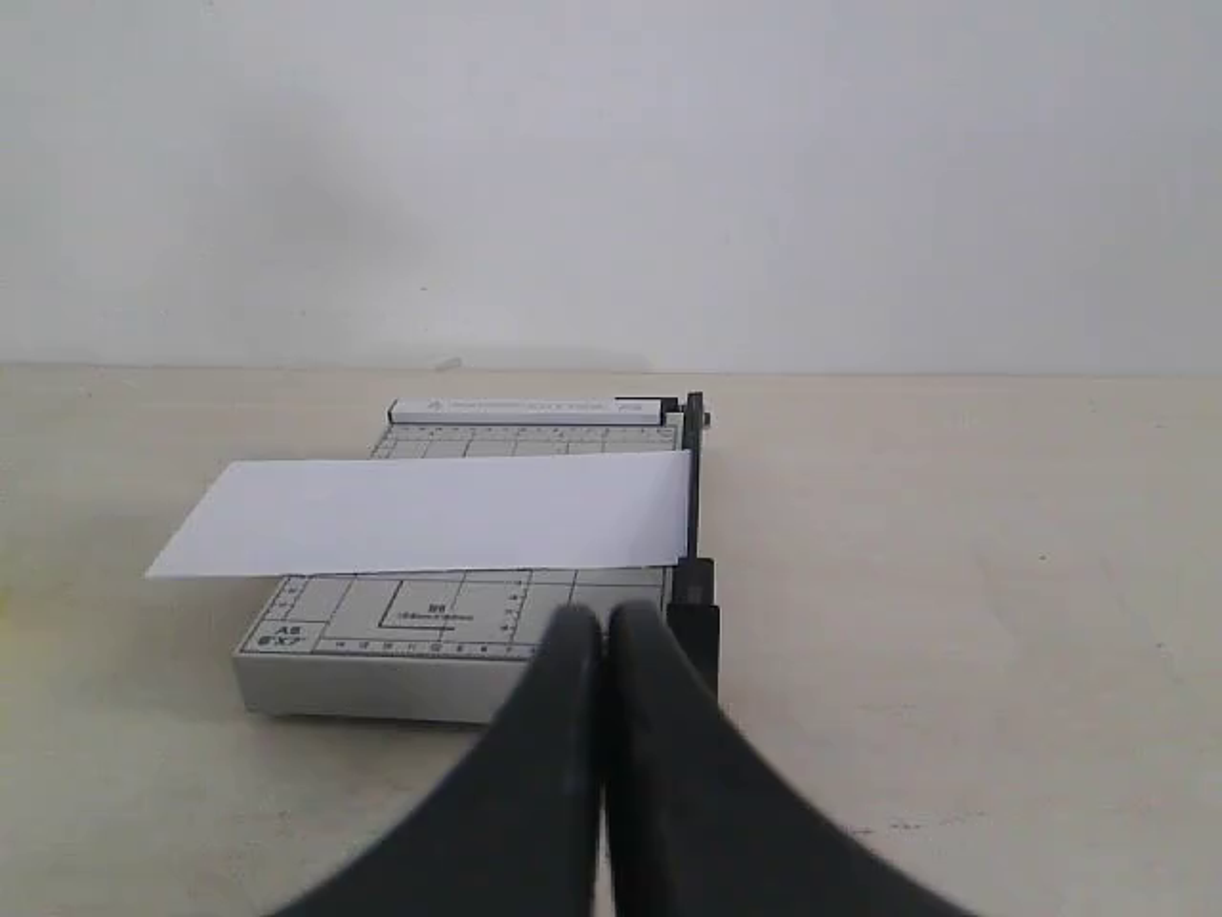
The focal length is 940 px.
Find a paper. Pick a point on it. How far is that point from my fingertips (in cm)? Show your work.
Where the fingertips would meet: pixel (604, 668), depth ≈ 12.0 cm
Paper: pixel (524, 511), depth ≈ 47.0 cm
Ahead = object depth - fingertip depth = 47.0 - 12.0 = 35.0 cm
Right of the fingertips ≈ -4.2 cm
Down from the fingertips ≈ 1.4 cm
Straight-line distance = sqrt(ahead^2 + right^2 + down^2) = sqrt(35.0^2 + (-4.2)^2 + 1.4^2) = 35.3 cm
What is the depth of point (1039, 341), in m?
0.650
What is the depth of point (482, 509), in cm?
47.3
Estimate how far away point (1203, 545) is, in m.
0.477
